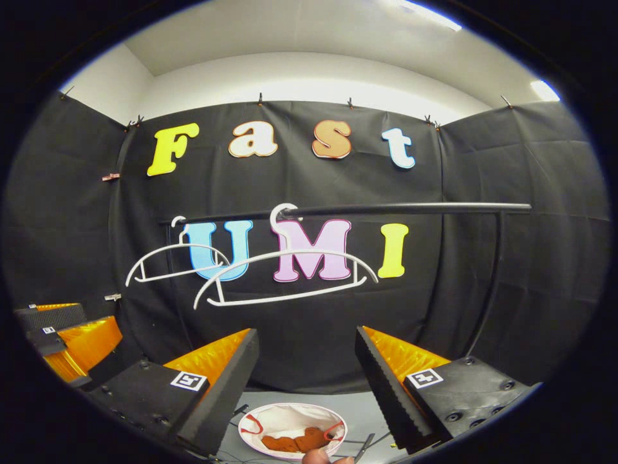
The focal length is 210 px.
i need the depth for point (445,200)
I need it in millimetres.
1066
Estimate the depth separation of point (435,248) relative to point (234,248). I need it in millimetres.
159
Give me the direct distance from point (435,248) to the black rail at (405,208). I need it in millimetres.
960
